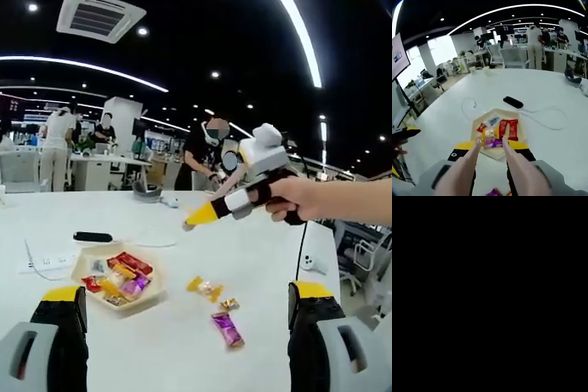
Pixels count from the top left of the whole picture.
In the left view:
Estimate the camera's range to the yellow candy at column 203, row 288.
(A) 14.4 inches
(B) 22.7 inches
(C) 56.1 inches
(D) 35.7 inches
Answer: A
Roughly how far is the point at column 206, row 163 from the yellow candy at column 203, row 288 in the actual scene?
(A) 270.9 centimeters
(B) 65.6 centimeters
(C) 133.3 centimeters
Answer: C
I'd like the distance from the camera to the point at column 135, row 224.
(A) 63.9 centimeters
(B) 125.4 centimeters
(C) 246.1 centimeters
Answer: A
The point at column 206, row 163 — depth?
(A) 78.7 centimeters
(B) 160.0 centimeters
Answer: B
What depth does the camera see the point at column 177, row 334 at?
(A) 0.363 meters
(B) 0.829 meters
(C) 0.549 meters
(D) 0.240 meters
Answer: D
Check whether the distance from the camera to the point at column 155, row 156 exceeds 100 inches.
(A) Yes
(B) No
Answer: A
